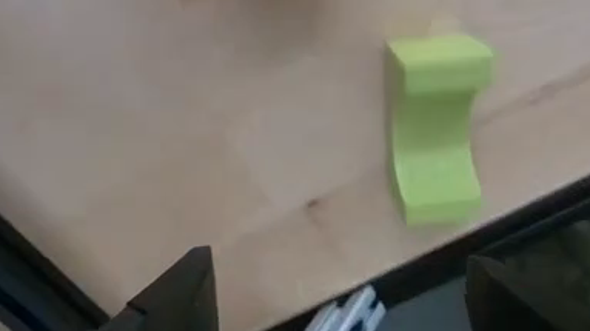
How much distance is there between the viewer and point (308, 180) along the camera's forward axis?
0.626ft

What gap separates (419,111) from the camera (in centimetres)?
17.4

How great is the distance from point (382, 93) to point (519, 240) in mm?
96

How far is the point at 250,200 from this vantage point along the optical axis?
194 millimetres

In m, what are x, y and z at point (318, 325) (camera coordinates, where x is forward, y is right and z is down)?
(0.225, 0.011, 0.074)

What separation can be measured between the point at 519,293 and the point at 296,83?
11.2cm

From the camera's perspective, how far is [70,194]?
18.8 centimetres

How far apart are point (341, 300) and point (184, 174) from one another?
0.299 ft

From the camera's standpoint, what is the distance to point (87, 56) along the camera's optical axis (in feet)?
0.543

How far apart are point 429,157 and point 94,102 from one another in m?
0.118

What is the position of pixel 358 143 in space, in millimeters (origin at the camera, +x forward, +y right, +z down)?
(185, 24, -8)

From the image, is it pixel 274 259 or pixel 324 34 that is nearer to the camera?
pixel 324 34

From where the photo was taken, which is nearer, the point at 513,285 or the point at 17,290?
the point at 513,285

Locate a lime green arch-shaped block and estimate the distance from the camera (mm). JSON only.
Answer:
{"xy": [435, 128], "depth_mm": 179}

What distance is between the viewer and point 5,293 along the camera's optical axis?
0.666ft

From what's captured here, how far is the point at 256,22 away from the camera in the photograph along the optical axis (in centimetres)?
16.4

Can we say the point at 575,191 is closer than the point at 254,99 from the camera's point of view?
No

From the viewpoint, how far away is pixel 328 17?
0.538 feet
